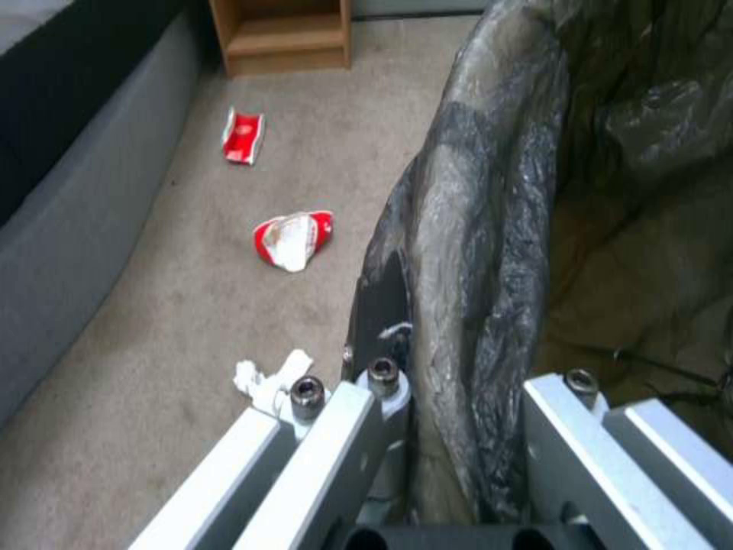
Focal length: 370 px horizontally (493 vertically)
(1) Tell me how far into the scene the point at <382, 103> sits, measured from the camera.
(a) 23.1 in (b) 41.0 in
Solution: (b) 41.0 in
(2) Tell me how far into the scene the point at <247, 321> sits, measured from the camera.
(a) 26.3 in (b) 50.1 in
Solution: (a) 26.3 in
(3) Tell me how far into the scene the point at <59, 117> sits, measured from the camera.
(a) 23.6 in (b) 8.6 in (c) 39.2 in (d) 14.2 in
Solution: (a) 23.6 in
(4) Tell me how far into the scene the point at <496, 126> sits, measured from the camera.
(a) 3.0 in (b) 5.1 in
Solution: (b) 5.1 in
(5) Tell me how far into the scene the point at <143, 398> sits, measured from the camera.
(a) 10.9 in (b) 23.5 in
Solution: (b) 23.5 in
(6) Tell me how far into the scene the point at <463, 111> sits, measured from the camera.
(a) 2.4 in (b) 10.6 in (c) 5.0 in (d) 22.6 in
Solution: (c) 5.0 in
